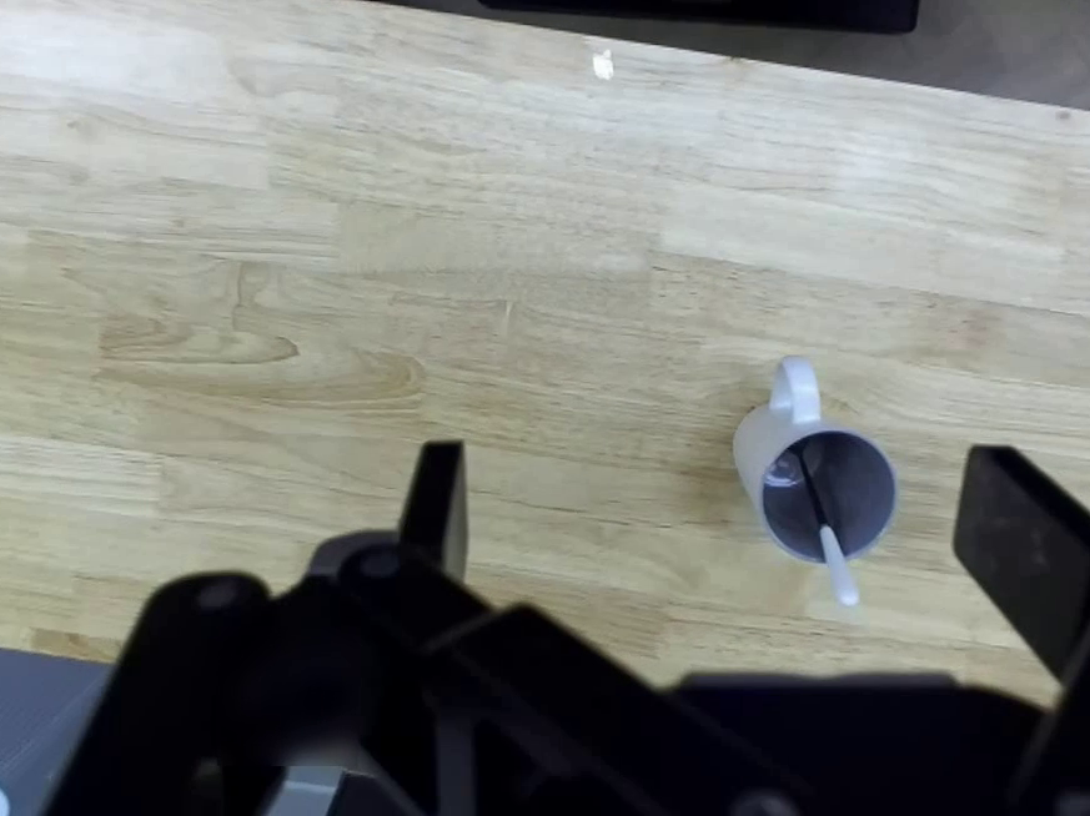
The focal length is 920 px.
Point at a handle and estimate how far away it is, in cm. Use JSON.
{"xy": [793, 399], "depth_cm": 55.7}
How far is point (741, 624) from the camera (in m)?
0.70
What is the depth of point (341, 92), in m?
0.64
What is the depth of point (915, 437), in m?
0.67
